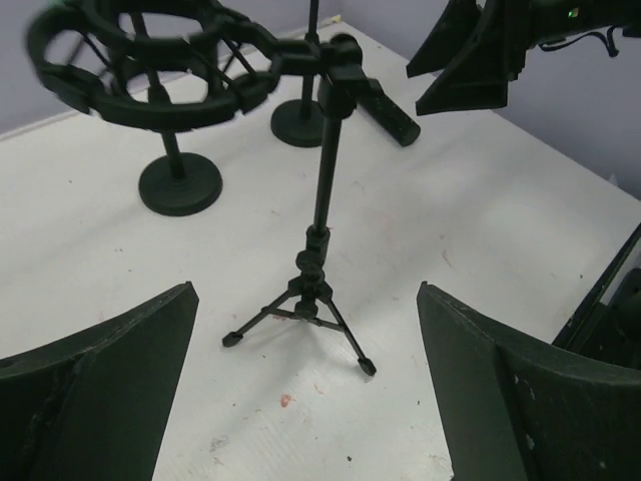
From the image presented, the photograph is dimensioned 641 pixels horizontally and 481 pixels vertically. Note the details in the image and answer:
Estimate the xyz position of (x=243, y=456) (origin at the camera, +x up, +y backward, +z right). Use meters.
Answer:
(-0.195, -0.359, -0.073)

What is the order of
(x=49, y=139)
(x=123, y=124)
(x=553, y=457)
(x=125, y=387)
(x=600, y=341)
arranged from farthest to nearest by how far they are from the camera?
(x=49, y=139), (x=600, y=341), (x=123, y=124), (x=125, y=387), (x=553, y=457)

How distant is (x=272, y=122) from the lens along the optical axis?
0.627 meters

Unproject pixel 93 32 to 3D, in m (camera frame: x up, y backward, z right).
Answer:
(0.085, -0.154, -0.091)

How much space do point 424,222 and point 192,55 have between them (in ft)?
1.443

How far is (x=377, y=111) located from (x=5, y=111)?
1.826ft

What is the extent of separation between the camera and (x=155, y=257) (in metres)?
0.473

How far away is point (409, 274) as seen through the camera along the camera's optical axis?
1.626 feet

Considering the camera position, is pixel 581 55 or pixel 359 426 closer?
pixel 359 426

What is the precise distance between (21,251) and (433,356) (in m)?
0.514

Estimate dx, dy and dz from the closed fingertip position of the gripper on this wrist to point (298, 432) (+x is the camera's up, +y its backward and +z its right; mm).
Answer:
(-161, -226, -17)

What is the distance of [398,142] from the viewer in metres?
0.643

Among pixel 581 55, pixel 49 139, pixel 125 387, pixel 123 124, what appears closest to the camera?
pixel 125 387

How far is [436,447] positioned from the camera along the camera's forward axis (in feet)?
1.246

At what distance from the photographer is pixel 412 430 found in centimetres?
38.7

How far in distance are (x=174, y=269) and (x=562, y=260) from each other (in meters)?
0.510

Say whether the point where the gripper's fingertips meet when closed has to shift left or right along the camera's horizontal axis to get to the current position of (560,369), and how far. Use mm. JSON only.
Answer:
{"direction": "right", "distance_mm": 49}

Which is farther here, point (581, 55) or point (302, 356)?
point (581, 55)

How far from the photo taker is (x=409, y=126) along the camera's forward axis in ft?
2.036

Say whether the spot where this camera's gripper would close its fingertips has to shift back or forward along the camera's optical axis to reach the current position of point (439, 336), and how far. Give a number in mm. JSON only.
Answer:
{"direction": "back", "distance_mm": 25}

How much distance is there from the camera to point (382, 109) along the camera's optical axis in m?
0.644

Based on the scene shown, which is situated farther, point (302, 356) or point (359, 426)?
point (302, 356)

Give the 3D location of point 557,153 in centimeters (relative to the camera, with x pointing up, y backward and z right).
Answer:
(15.8, -67.3, 40.6)

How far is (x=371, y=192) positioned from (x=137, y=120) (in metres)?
0.449

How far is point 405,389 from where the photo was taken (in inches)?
16.15

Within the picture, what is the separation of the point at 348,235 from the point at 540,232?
28.1 cm

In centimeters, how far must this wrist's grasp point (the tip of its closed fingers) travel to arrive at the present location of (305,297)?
21.6
